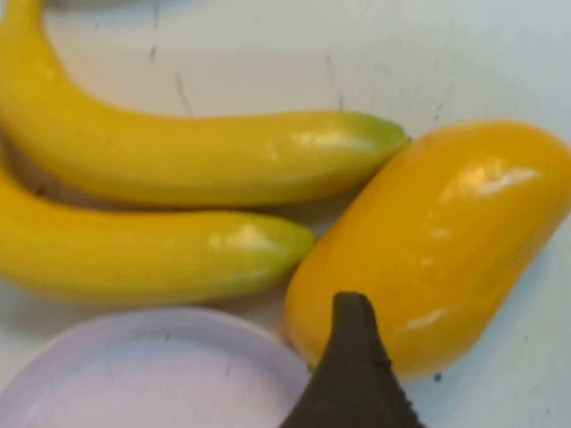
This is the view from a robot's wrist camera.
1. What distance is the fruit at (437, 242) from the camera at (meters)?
0.173
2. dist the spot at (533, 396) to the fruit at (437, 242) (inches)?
3.6
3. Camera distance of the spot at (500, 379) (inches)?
8.6
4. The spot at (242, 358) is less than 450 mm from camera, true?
yes
